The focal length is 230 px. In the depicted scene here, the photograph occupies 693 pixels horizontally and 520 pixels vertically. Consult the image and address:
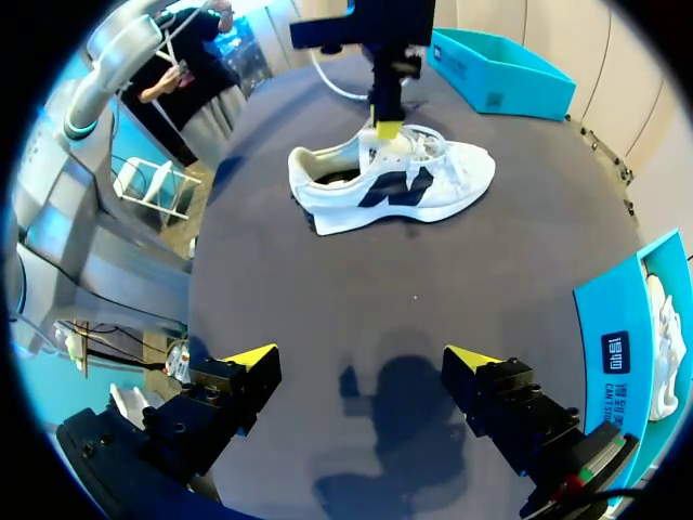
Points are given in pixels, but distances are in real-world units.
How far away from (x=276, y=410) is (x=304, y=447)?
0.218 ft

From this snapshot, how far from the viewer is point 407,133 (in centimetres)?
24.3

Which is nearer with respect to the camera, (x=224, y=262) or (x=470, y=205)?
(x=470, y=205)

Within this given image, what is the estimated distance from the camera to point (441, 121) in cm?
37.8

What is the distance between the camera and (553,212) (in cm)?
27.3

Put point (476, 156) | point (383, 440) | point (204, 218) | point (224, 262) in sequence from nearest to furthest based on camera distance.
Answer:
point (383, 440), point (476, 156), point (224, 262), point (204, 218)

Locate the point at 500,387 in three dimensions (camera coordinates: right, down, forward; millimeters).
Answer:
(53, 46, 67)

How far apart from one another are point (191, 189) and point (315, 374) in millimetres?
2420

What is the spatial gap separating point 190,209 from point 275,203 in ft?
6.39

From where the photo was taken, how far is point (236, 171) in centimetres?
43.6

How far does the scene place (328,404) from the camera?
0.25m

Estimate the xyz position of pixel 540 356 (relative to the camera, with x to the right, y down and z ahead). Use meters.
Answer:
(0.235, 0.118, 0.213)

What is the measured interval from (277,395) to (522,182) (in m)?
0.51

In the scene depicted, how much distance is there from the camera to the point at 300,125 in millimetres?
451

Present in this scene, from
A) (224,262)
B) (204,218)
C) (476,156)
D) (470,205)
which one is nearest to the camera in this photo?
(476,156)

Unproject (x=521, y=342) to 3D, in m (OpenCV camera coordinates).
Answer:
(0.203, 0.097, 0.227)

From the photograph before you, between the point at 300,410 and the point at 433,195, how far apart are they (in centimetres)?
32.9

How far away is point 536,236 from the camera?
26.7 cm

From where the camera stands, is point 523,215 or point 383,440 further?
point 523,215

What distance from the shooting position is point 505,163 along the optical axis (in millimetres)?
319

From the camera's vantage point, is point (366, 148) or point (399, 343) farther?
point (399, 343)

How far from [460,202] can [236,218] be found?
38.5 centimetres

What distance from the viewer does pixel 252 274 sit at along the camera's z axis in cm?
33.0
